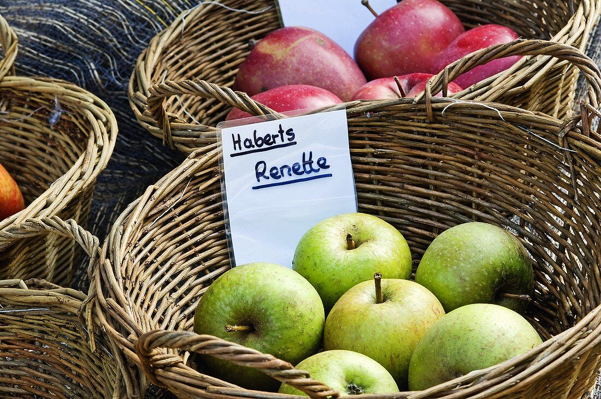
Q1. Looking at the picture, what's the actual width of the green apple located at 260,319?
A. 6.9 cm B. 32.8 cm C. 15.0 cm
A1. A

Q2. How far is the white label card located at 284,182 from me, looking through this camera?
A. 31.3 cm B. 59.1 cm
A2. B

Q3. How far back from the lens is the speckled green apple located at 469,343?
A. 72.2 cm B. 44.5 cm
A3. B

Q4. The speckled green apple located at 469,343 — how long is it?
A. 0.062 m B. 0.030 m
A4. A

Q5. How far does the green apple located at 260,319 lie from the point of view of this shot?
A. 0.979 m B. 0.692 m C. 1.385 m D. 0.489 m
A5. D

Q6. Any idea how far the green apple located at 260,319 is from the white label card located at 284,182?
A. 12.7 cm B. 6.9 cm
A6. A

